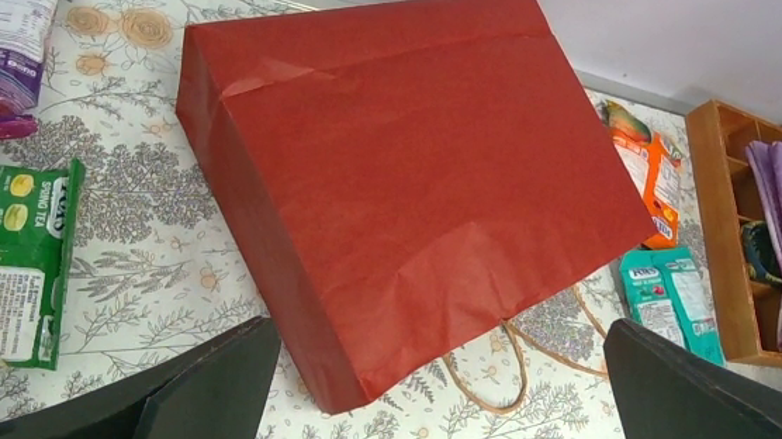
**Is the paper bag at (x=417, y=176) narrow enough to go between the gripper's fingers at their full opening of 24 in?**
yes

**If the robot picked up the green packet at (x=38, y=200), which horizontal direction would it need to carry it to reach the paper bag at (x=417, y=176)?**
right

